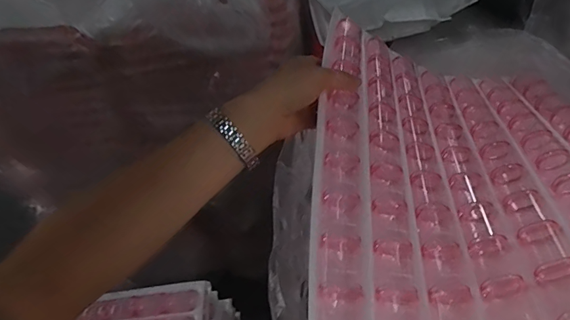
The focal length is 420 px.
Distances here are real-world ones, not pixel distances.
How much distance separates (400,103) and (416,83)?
64 mm

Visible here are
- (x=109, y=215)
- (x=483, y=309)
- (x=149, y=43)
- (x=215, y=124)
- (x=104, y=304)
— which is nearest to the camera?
(x=483, y=309)

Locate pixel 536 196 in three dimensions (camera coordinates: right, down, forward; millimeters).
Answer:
(218, 31, 332)

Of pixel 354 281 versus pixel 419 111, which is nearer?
pixel 354 281

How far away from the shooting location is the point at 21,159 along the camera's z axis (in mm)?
1044

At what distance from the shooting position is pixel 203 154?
345 millimetres

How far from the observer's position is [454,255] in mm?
317

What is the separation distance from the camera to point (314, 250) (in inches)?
12.30

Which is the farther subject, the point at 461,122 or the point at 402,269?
the point at 461,122

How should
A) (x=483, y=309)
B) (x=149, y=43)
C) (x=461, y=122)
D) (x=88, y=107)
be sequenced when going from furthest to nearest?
(x=88, y=107)
(x=149, y=43)
(x=461, y=122)
(x=483, y=309)

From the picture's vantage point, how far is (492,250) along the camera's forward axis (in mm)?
311

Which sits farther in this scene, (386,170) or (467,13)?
(467,13)

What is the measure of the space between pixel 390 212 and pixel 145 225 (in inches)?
7.77

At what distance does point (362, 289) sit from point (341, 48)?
0.898ft

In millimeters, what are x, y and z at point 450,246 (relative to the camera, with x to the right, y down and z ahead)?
(137, 72, 323)

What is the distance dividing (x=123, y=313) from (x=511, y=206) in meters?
0.55

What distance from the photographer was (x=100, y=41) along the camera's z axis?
0.73m

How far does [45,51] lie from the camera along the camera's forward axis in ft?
2.56

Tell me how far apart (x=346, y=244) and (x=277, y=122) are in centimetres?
13.6

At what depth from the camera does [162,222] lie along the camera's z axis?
0.35 m

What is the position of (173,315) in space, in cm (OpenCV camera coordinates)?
(-15.6, 22.3, 60.6)

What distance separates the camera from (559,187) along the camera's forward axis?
0.32 metres

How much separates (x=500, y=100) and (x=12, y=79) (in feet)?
2.59
